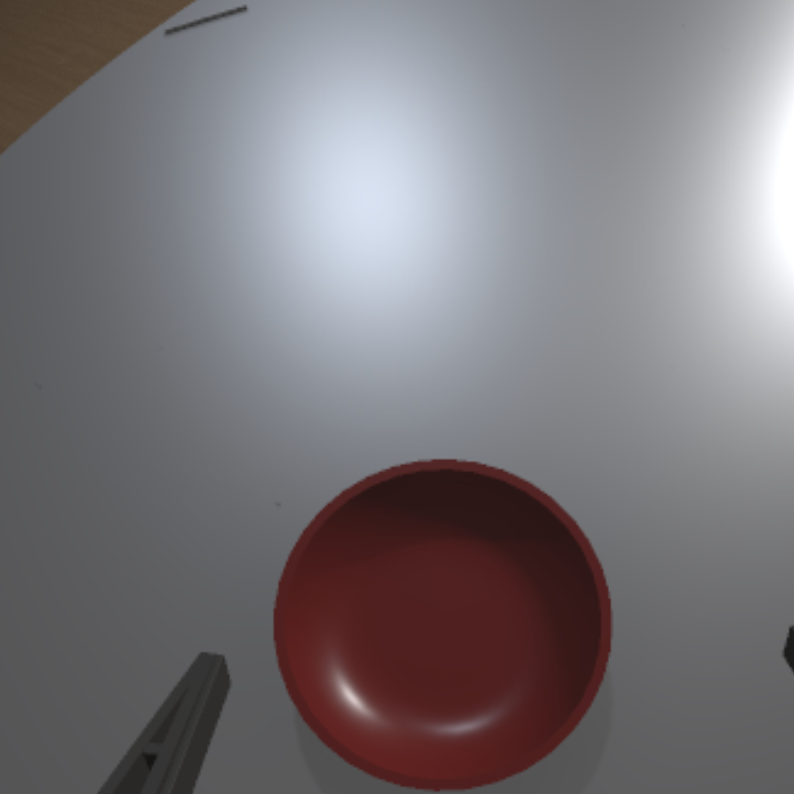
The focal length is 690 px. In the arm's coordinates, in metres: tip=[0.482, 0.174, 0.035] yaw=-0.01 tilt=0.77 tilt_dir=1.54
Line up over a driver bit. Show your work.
Driver bit: pixel (206, 18)
Spot straight below the gripper: (483, 686)
Error right in the picture ~ -0.125 m
Error up in the picture ~ 0.320 m
Picture right, in the arm's axes = (cos(yaw), sin(yaw)) = (cos(-0.01), sin(-0.01)) = (1.000, -0.010)
Picture up, in the arm's axes = (-sin(yaw), cos(yaw)) = (0.010, 1.000)
Move = error right * picture right + error up * picture up = -0.125 * (1.000, -0.010) + 0.320 * (0.010, 1.000) = (-0.122, 0.321) m
Goal = tip + move = (0.482, 0.174) + (-0.122, 0.321) = (0.360, 0.495) m
Length of the move = sqrt((-0.122)**2 + 0.321**2) = 0.343 m
Lined up before the move (within 0.02 m)? 0.343 >= 0.02, so no
